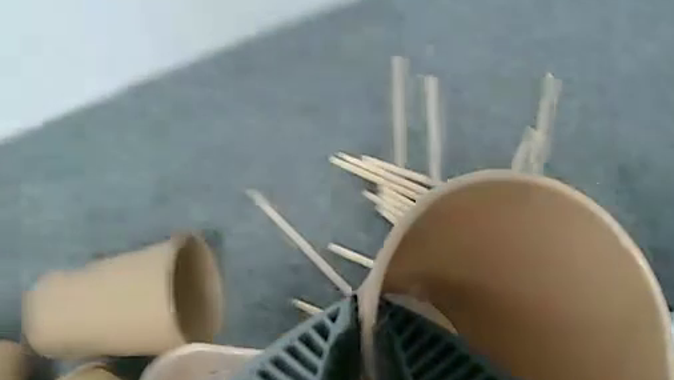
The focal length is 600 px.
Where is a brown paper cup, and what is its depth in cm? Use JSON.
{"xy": [152, 299], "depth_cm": 38.5}
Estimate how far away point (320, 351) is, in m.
0.109
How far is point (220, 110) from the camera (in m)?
0.518
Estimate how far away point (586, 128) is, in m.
0.527
